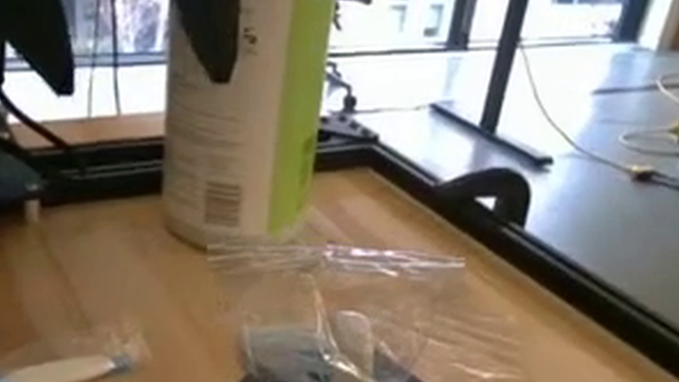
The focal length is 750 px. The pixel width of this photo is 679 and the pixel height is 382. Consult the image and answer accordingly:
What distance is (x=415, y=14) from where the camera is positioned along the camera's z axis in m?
3.923

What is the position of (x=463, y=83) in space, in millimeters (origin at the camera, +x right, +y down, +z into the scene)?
(605, -527, 3867)

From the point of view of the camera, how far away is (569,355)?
1.533 ft

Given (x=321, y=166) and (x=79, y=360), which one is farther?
(x=321, y=166)

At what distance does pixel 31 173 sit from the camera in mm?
529

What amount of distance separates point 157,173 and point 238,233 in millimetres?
117

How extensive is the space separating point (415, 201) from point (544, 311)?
17.2 centimetres

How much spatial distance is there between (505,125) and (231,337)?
3276 mm

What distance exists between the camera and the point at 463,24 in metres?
4.026

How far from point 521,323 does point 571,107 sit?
11.723 feet

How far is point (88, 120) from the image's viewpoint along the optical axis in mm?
690

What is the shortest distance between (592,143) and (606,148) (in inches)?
2.46

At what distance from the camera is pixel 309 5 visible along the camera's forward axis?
466 mm

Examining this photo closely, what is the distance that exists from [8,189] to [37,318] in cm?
13.3

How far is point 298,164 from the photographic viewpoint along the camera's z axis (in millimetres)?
517

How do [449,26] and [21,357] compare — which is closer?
[21,357]

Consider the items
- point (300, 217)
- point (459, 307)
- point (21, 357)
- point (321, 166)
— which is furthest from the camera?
point (321, 166)

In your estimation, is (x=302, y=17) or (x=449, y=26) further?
(x=449, y=26)

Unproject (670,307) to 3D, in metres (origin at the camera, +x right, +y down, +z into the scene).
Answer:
(0.954, 0.342, 2.259)

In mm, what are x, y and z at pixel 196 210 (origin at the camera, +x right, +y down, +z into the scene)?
(-100, 14, 511)

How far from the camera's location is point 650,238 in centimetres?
267.4

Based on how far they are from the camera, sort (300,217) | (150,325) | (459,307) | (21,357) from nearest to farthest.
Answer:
(21,357)
(150,325)
(459,307)
(300,217)

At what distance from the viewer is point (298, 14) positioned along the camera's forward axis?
1.519ft
